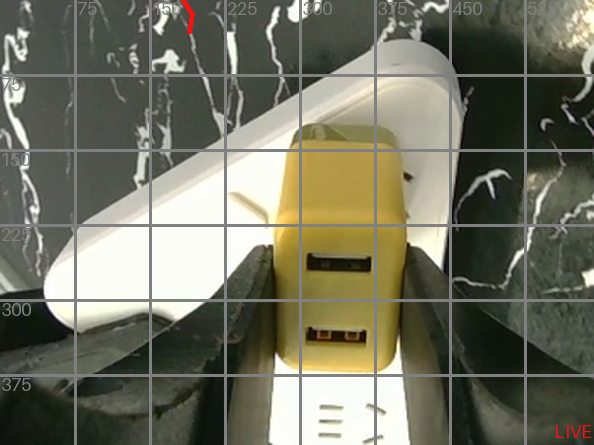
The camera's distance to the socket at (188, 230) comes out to 18 centimeters.
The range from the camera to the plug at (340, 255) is 13 centimeters.
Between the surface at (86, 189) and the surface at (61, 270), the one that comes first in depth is the surface at (61, 270).
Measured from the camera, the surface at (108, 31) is 29 centimeters away.
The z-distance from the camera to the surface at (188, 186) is 18 centimeters.
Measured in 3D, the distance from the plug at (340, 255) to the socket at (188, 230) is 7 centimeters.
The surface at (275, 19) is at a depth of 22 centimeters.
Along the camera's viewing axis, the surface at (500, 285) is 20 centimeters out.
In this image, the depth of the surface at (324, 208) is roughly 13 centimeters.
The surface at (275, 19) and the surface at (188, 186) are 8 centimeters apart.
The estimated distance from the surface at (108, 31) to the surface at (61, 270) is 14 centimeters.
